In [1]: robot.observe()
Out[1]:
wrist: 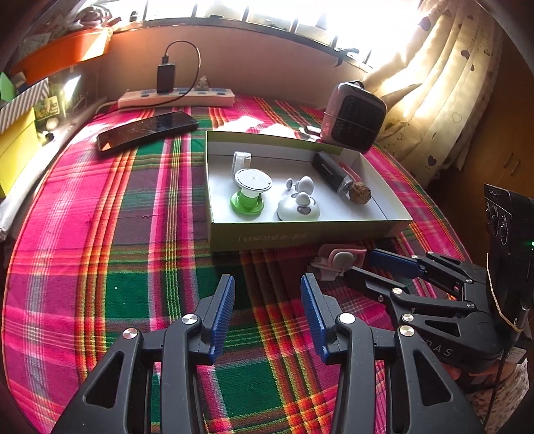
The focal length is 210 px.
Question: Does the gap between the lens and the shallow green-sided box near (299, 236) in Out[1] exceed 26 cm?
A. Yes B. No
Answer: B

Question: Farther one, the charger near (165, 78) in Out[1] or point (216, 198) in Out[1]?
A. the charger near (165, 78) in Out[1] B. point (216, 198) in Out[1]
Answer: A

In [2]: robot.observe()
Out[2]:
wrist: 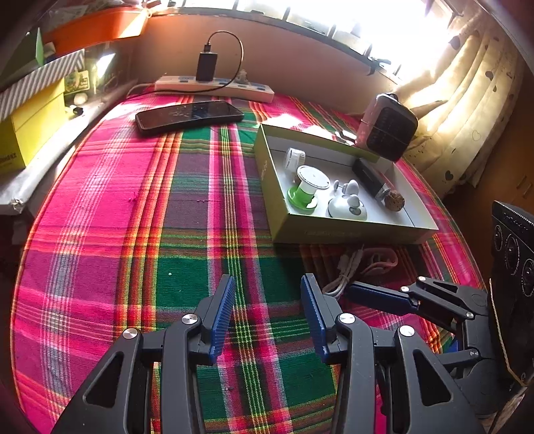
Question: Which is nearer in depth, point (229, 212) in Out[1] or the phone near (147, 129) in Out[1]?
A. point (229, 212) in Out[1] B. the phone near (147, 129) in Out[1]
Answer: A

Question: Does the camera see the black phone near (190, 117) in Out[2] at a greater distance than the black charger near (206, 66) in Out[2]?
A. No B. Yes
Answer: A

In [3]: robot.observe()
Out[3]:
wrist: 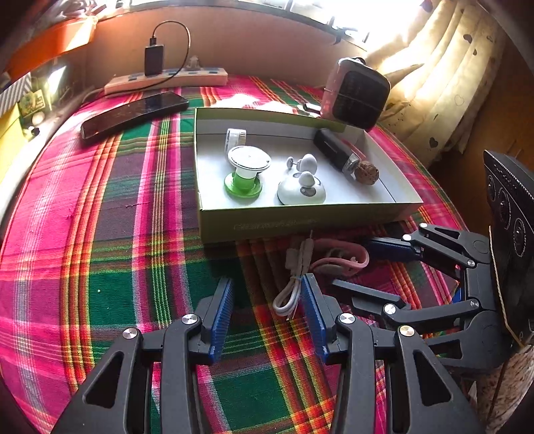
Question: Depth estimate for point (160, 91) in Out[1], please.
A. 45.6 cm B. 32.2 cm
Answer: B

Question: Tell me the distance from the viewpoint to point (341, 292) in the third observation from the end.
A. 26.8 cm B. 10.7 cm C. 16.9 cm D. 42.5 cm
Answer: C

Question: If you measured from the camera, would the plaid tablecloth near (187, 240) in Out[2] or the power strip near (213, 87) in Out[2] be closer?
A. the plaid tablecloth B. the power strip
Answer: A

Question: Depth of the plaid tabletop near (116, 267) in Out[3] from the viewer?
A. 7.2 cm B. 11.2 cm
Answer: B

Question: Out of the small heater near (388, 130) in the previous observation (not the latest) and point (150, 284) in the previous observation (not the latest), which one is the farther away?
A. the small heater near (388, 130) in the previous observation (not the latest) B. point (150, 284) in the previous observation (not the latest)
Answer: A

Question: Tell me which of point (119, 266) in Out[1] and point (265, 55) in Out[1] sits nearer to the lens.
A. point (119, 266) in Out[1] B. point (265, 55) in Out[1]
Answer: A

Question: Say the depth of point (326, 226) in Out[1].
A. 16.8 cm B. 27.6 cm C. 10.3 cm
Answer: A

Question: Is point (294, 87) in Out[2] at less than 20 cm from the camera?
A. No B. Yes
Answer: A

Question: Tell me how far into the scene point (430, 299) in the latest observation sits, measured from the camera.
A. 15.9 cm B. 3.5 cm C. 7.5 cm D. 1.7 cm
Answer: A

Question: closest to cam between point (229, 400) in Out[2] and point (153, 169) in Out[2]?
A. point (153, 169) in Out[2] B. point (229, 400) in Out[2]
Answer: B

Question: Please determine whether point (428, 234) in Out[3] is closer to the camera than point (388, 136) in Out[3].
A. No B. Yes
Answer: B

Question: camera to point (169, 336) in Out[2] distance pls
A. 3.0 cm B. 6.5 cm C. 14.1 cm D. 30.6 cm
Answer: B

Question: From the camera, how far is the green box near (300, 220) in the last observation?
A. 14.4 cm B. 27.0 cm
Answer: A

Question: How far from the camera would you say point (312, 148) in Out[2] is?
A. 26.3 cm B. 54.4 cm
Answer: A

